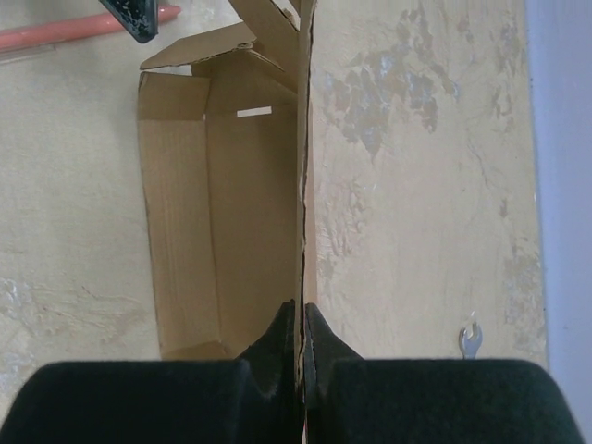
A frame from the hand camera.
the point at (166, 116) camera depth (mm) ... 293
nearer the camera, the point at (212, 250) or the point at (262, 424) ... point at (262, 424)
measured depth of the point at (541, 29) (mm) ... 517
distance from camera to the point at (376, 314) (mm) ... 400
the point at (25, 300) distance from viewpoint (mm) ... 263
